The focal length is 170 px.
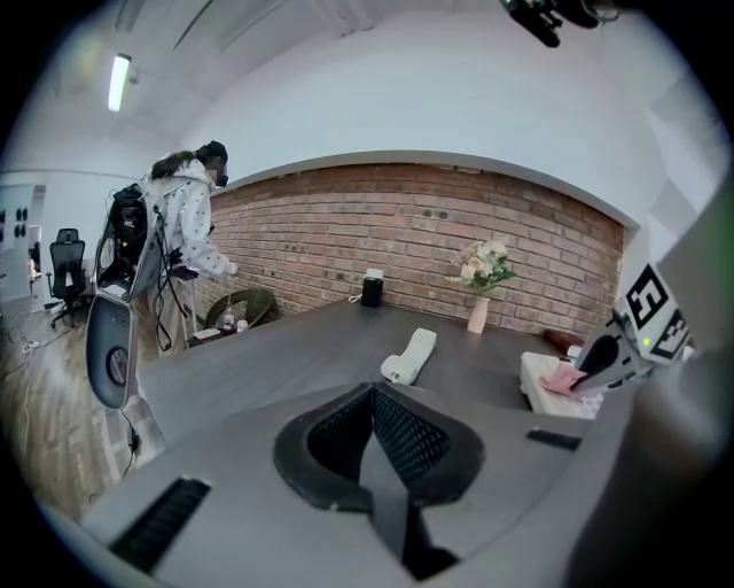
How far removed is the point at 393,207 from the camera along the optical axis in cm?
75.3

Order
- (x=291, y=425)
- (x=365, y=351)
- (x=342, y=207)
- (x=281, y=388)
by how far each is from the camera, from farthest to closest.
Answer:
(x=342, y=207)
(x=365, y=351)
(x=281, y=388)
(x=291, y=425)

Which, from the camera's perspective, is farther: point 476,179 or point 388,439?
point 476,179

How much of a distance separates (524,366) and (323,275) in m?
0.887

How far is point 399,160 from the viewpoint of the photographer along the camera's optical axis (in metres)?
0.653

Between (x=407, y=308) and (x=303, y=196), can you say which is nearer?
(x=407, y=308)

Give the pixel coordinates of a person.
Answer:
(185,224)

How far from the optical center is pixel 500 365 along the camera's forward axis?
1.102 ft

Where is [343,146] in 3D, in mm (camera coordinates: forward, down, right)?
(647, -684, -122)

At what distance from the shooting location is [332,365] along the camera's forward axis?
0.924 feet

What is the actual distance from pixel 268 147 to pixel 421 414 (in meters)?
1.369

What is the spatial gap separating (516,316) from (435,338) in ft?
1.863

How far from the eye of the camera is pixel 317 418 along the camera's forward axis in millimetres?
63

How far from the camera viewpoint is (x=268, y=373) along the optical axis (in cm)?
22.5

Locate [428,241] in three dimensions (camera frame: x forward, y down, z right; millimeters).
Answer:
(725, -235, 258)

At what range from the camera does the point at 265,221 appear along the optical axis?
1015mm

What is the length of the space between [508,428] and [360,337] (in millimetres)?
343

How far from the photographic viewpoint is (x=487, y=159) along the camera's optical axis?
0.485 metres
